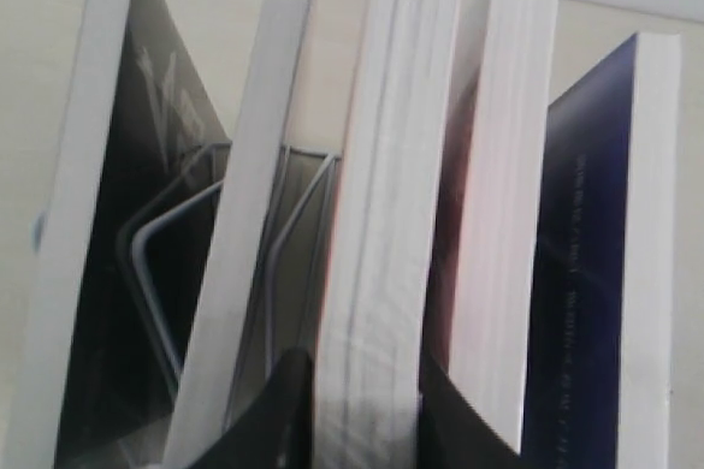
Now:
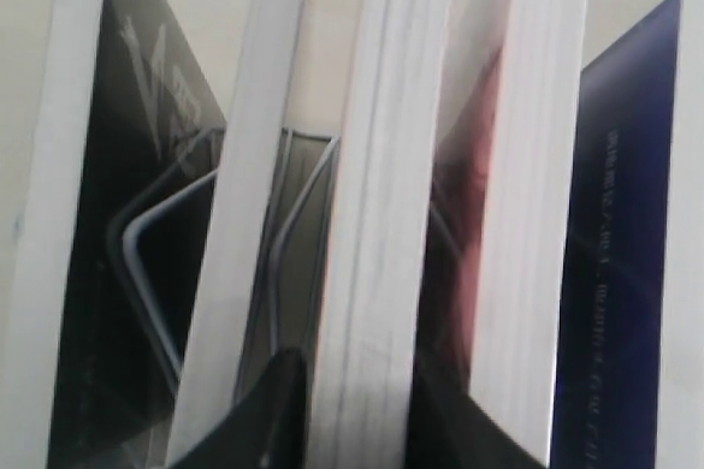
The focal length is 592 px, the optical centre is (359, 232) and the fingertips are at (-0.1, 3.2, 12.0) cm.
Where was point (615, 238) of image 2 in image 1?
[583, 250]
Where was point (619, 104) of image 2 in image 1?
[586, 130]
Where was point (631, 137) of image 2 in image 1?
[596, 160]
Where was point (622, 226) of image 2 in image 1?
[590, 239]
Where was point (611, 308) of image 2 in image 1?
[580, 313]
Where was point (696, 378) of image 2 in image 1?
[653, 376]
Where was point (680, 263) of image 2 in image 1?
[638, 272]
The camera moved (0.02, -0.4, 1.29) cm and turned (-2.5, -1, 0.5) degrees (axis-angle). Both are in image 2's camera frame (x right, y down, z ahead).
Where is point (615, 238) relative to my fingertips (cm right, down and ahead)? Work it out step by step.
In image 1: (583, 250)
Lens distortion: small
With the camera's turn undone = (583, 250) rotated by (2.5, 1, -0.5) degrees = (595, 222)
Shift in x = 595 - 615 = -20 px
Pixels from centre = 595 - 359 = 236 px
Depth = (focal length × move right - pixels from centre × move ahead) / shift = (592 × 0.02 - 236 × 1.29) / (-20) = (11.84 - 304.44) / (-20) = -292.6 / (-20) = 14.6 cm
Right of the camera = (x - centre x) × depth / focal length = (615 - 359) × 14.6 / 592 = 6.3 cm
Down from the camera = (y - centre y) × depth / focal length = (238 - 232) × 14.6 / 592 = 0.1 cm
From the fingertips = (right, down, depth) - fingertips = (6.3, 0.1, 14.6) - (-0.1, 3.2, 12.0) = (6.4, -3.1, 2.6) cm
Between the fingers? no
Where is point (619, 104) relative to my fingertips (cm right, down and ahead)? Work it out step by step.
In image 1: (586, 130)
Lens distortion: small
With the camera's turn undone = (586, 130) rotated by (2.5, 1, -0.5) degrees = (599, 100)
Shift in x = 599 - 619 = -20 px
Pixels from centre = 599 - 359 = 240 px
Depth = (focal length × move right - pixels from centre × move ahead) / shift = (592 × 0.02 - 240 × 1.29) / (-20) = (11.84 - 309.6) / (-20) = -297.76 / (-20) = 14.9 cm
Right of the camera = (x - centre x) × depth / focal length = (619 - 359) × 14.9 / 592 = 6.5 cm
Down from the camera = (y - centre y) × depth / focal length = (104 - 232) × 14.9 / 592 = -3.2 cm
From the fingertips = (right, down, depth) - fingertips = (6.5, -3.2, 14.9) - (-0.1, 3.2, 12.0) = (6.6, -6.4, 2.9) cm
Between the fingers? no
